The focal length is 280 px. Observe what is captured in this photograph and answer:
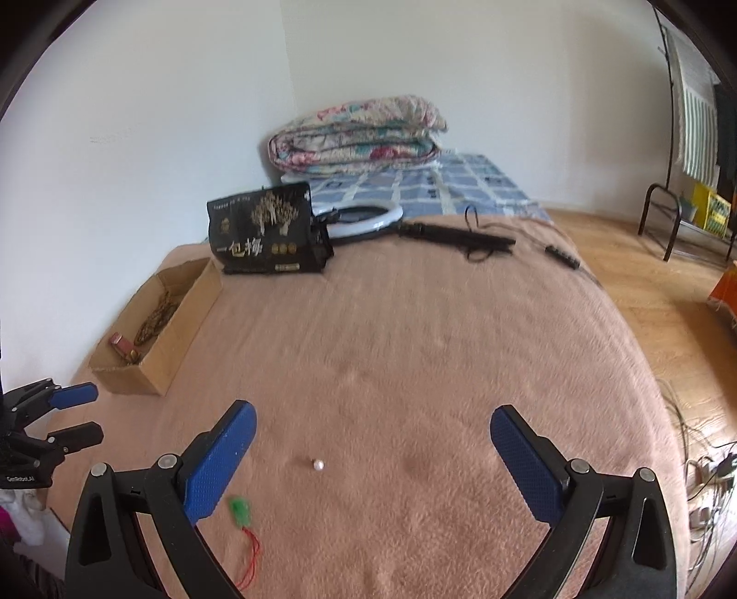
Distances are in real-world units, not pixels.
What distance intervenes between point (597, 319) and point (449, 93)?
1457 mm

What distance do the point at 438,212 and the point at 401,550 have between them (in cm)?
65.2

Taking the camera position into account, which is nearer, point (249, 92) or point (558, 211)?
point (249, 92)

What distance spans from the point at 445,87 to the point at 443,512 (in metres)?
1.685

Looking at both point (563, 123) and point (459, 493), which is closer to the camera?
point (459, 493)

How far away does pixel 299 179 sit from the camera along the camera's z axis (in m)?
1.104

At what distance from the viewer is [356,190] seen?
2.836ft

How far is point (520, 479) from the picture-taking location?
0.247 ft

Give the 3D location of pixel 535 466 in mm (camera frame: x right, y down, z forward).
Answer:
(51, 45, 67)

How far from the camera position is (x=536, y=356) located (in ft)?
0.880

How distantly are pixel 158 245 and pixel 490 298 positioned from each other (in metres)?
0.810

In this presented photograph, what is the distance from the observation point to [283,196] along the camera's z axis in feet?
1.337

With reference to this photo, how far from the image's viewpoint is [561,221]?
1270mm

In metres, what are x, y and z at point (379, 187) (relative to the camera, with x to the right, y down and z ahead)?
(0.032, -0.431, 0.858)

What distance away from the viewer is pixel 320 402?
0.268 meters

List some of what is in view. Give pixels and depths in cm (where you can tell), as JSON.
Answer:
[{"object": "ring light", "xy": [364, 219]}, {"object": "red cord", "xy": [254, 550]}, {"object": "small white pearl", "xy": [318, 464], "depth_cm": 21.6}]

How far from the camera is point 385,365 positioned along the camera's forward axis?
294 millimetres

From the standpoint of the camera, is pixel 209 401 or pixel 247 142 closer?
pixel 209 401
